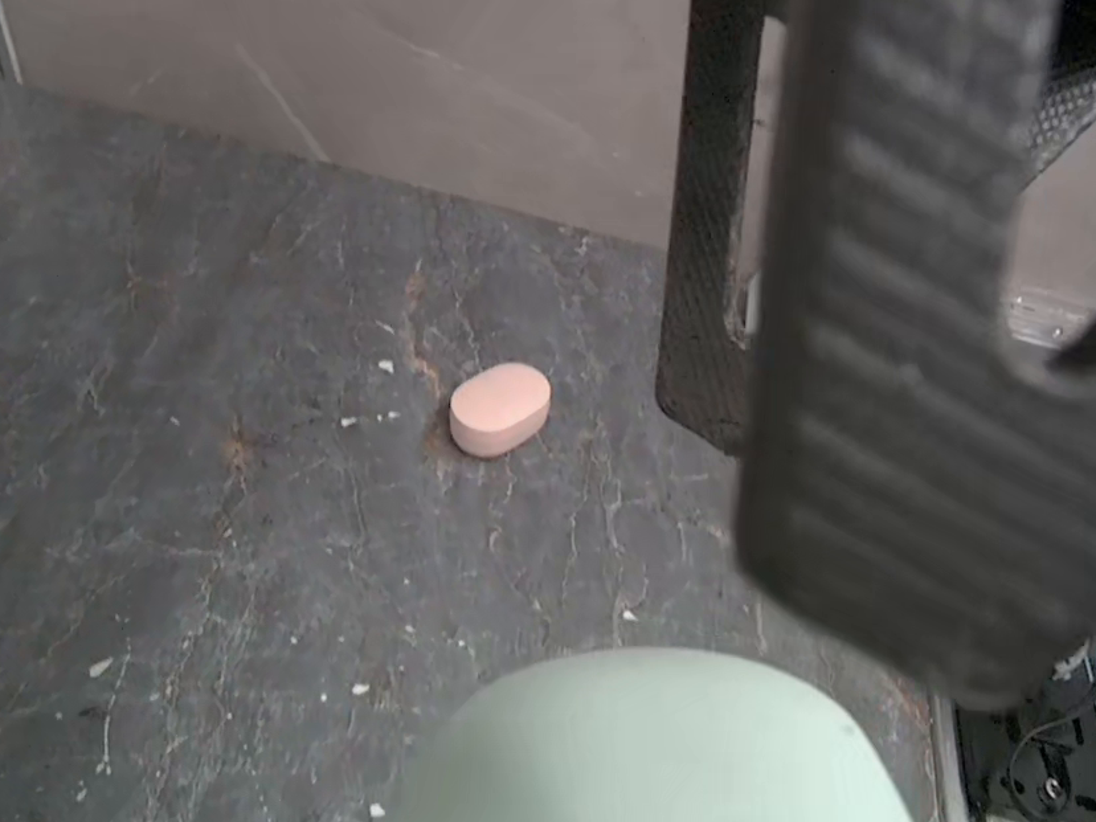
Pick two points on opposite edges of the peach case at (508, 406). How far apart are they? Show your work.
Real size ≈ 6.1 cm
Opposite edges: (451, 435), (550, 385)
Size in the image = √((550 - 451)² + (435 - 385)²) = 111 px
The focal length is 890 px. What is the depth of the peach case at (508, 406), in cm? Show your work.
Depth = focal length · real size / size in the image = 890 · 6.1 / 111 = 48.9 cm
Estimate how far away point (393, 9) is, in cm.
65.2
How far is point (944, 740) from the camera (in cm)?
42.4
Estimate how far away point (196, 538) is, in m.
0.422
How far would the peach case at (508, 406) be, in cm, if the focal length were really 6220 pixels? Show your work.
Depth = focal length · real size / size in the image = 6220 · 6.1 / 111 = 341.8 cm
